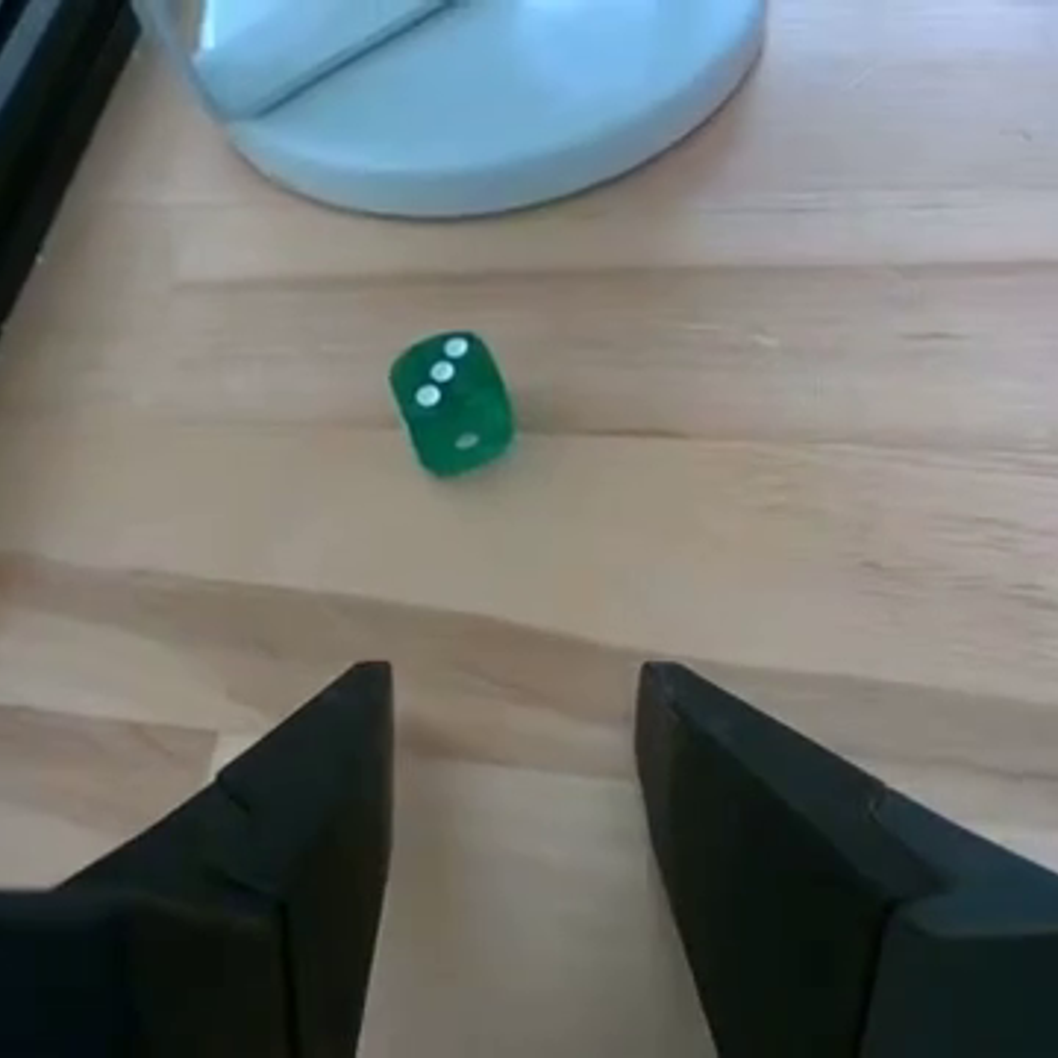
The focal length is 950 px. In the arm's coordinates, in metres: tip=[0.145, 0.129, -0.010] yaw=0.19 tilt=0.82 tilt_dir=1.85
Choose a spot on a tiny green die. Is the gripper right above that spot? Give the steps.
Tiny green die: pixel (448, 380)
Spot straight below the gripper: (508, 718)
Gap right in the picture ≈ -0.006 m
Gap up in the picture ≈ 0.041 m
Picture right, in the arm's axes = (cos(yaw), sin(yaw)) = (cos(0.19), sin(0.19)) = (0.982, 0.189)
Picture up, in the arm's axes = (-sin(yaw), cos(yaw)) = (-0.189, 0.982)
Move = gap right × picture right + gap up × picture up = -0.006 × (0.982, 0.189) + 0.041 × (-0.189, 0.982) = (-0.014, 0.039) m
Goal = tip + move = (0.145, 0.129) + (-0.014, 0.039) = (0.131, 0.168) m
Distance to move = √((-0.014)² + 0.039²) = 0.041 m
Lined up (within 0.02 m)? 0.041 ≥ 0.02, so no
